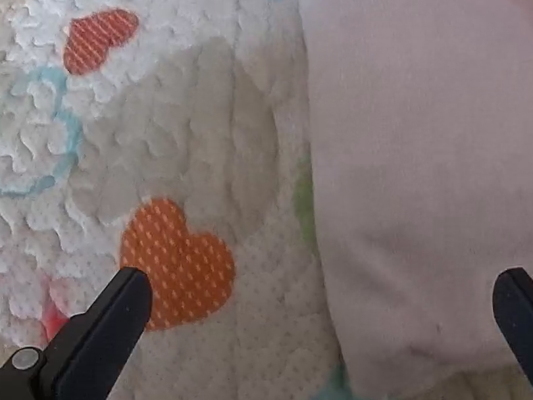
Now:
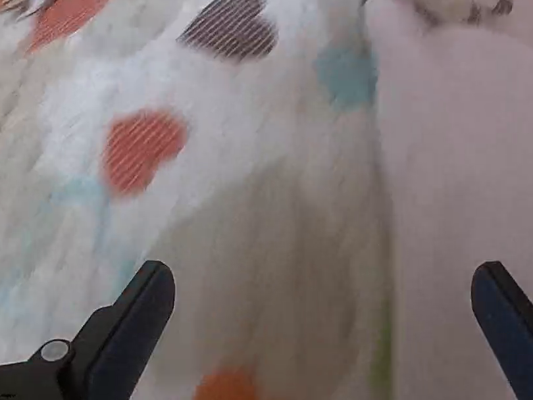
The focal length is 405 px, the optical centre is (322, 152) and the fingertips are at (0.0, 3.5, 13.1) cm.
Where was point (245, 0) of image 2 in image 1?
out of view
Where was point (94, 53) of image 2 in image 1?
out of view
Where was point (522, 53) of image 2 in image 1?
out of view
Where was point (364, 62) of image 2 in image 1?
out of view
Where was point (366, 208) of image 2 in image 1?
[292, 69]
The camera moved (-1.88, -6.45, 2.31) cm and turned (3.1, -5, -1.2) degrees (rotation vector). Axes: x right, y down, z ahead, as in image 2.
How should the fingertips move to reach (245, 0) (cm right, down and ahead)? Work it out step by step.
In image 1: out of view, so can't triangulate
Estimated depth ~ 30.4 cm
Right of the camera ~ -6.1 cm
Down from the camera ~ -12.2 cm
From the fingertips = (right, down, depth) - fingertips = (-6.1, -12.2, 30.4) - (0.0, 3.5, 13.1) = (-6.1, -15.7, 17.3) cm
If I closed now, would that point be between the fingertips? no
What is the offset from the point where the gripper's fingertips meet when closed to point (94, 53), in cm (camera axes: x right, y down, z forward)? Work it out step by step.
In image 1: out of view, so can't triangulate
Estimated depth ~ 26.9 cm
Right of the camera ~ -17.5 cm
Down from the camera ~ -7.6 cm
From the fingertips = (right, down, depth) - fingertips = (-17.5, -7.6, 26.9) - (0.0, 3.5, 13.1) = (-17.5, -11.1, 13.8) cm
If I closed now, would that point be between the fingertips? no
